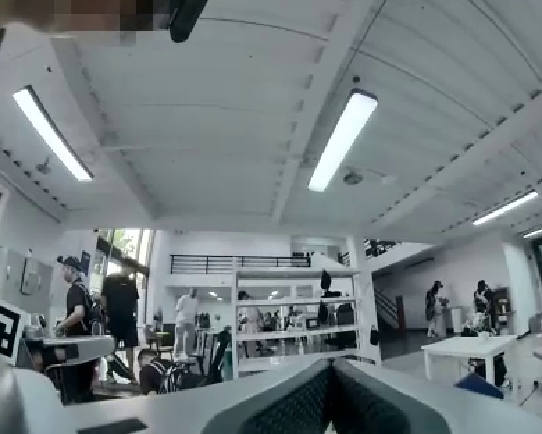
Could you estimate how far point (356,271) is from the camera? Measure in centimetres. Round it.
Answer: 296 centimetres.
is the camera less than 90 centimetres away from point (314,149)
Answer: No.
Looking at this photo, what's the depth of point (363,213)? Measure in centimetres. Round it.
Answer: 343 centimetres.
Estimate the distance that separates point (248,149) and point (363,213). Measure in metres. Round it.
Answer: 2.23 metres.
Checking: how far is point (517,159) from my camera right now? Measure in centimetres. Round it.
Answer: 159 centimetres.
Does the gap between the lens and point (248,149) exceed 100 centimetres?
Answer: Yes.
